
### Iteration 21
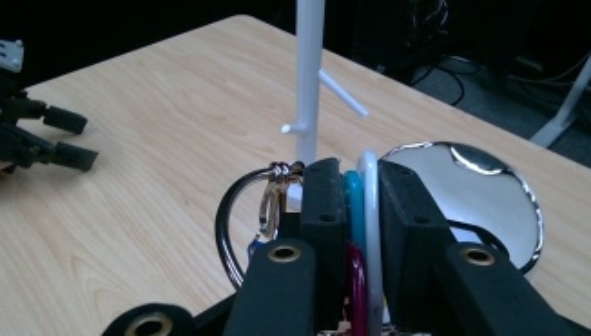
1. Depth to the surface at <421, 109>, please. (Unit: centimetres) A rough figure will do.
~52 cm

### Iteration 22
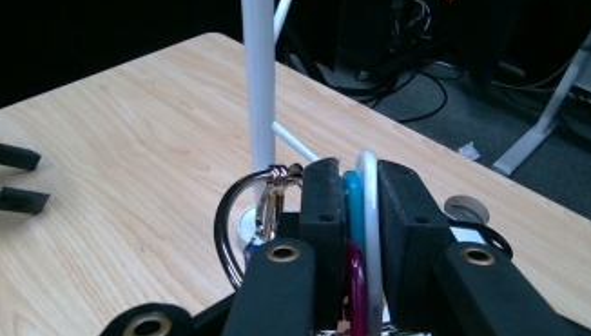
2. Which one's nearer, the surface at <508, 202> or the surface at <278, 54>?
the surface at <508, 202>
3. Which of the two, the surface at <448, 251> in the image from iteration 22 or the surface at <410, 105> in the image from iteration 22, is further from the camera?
the surface at <410, 105> in the image from iteration 22
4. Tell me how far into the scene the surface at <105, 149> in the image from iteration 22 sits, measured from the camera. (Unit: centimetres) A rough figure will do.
~50 cm

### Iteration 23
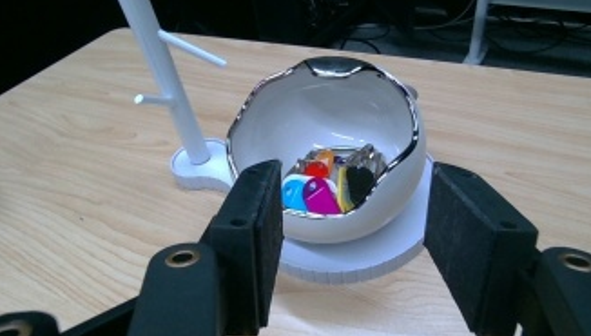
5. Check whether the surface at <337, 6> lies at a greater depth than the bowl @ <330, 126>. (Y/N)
Y
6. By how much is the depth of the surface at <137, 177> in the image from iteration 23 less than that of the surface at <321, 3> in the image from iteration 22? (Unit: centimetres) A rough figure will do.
119 cm
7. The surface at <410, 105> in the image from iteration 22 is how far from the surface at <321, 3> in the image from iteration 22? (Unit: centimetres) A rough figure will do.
~57 cm

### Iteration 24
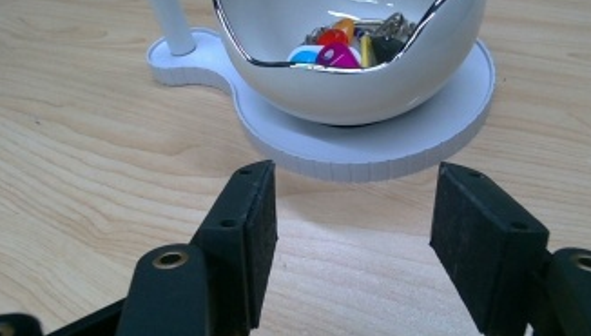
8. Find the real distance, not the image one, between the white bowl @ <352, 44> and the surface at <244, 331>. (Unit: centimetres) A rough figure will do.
~19 cm
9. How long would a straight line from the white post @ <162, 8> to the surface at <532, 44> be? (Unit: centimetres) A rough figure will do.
~26 cm
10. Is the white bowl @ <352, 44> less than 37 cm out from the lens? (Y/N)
Y
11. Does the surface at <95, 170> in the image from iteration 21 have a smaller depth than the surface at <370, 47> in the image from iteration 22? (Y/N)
Y
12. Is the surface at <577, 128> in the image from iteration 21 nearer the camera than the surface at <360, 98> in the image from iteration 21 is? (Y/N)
N
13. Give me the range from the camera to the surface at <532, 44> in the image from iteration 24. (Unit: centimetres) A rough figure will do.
~27 cm
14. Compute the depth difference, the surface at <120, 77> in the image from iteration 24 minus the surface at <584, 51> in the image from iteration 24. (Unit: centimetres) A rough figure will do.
~8 cm
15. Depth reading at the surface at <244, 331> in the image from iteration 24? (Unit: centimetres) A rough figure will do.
~8 cm
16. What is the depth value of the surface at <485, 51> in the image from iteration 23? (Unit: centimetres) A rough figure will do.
~161 cm
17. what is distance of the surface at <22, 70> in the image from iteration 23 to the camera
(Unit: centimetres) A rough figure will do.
~104 cm
